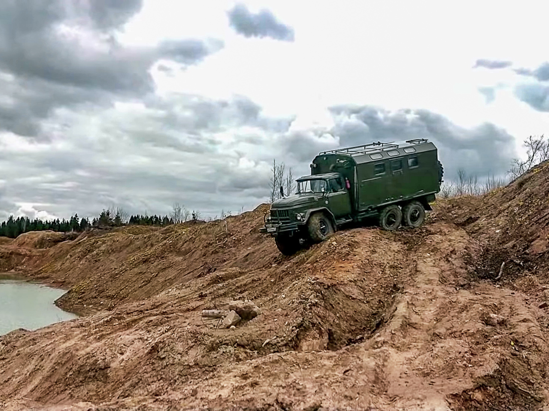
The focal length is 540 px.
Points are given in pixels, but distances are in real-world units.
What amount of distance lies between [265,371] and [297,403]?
3.14 ft

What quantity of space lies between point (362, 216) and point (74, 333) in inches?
381

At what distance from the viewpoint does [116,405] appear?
7.93m

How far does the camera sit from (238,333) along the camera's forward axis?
31.5 ft

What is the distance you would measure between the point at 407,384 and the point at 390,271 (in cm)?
612

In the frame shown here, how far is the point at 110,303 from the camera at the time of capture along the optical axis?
27.8 m

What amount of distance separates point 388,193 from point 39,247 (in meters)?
58.8

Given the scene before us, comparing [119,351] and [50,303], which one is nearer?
[119,351]

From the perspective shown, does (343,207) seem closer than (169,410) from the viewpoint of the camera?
No

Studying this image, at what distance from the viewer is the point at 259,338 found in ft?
31.1

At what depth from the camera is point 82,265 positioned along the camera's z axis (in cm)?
4456

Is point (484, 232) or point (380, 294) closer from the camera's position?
point (380, 294)

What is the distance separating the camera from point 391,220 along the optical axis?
19234 millimetres

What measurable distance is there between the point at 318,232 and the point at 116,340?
7.67 metres

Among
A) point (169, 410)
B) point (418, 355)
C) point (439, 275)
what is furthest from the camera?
point (439, 275)

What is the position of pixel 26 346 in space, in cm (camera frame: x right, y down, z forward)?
(-656, 373, 1416)

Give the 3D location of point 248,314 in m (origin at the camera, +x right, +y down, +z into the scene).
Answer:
(-0.51, 2.13, 10.45)

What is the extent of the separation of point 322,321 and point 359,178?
8.31 m

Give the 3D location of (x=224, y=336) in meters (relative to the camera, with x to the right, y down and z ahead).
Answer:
(-0.88, 2.32, 9.48)

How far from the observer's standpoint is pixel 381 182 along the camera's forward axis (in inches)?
725

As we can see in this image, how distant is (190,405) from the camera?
24.2 feet

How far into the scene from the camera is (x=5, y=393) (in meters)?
11.5

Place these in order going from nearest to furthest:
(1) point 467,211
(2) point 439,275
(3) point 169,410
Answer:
(3) point 169,410 < (2) point 439,275 < (1) point 467,211
